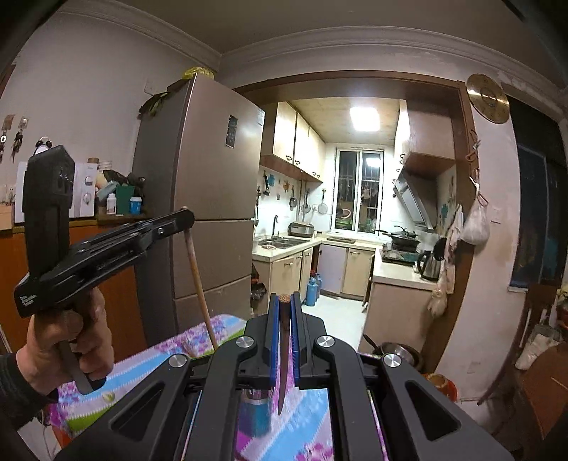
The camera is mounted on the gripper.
[request] Determine whether the spot at pixel <412, 209> is positioned at a distance of less than 0.96 m from the camera.
A. No
B. Yes
[reply] A. No
[request] What depth does the camera see the spot at pixel <196, 153> at?
A. 0.85 m
B. 0.60 m
[reply] A. 0.85 m
[request] Work out how far the spot at pixel <330, 274> is from the camera's viewpoint.
A. 3.00 m
B. 5.62 m
[reply] A. 3.00 m
[request] Need the farther of the spot at pixel <322, 255> and the spot at pixel <270, 288> from the camera.
A. the spot at pixel <270, 288>
B. the spot at pixel <322, 255>
[reply] B. the spot at pixel <322, 255>
[request] Order the spot at pixel <297, 142> and the spot at pixel <269, 321> by distance to the camera: which is closest?
A. the spot at pixel <269, 321>
B. the spot at pixel <297, 142>
[reply] A. the spot at pixel <269, 321>
[request] How far does the spot at pixel <270, 288> sit from the spot at pixel <330, 274>?
A. 1.43 m
B. 0.80 m
[reply] A. 1.43 m
